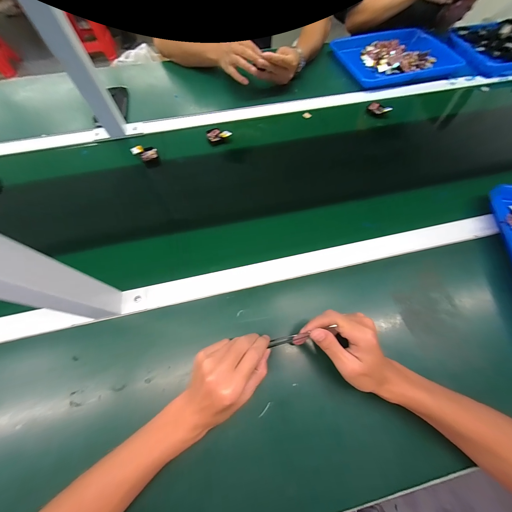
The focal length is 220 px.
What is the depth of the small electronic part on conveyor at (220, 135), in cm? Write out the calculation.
Endpoints: (206, 138), (232, 132)
Physical size: about 6.4 cm
Size in the image = sqrt((232 - 206)^2 + (138 - 132)^2) = 27 px
Depth = focal length * physical size / size in the image = 220 * 6.4 / 27 = 52.1 cm
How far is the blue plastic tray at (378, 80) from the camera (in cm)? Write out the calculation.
Endpoints: (330, 43), (466, 68)
Physical size: about 42.6 cm
Size in the image = sqrt((466 - 330)^2 + (68 - 43)^2) = 138 px
Depth = focal length * physical size / size in the image = 220 * 42.6 / 138 = 67.9 cm
